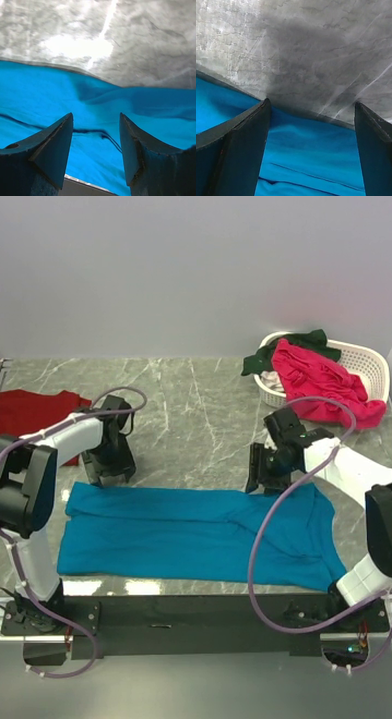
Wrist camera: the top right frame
Query: Is the cloth located at (305, 156) less than 3cm away from the gripper tips or not?
Result: no
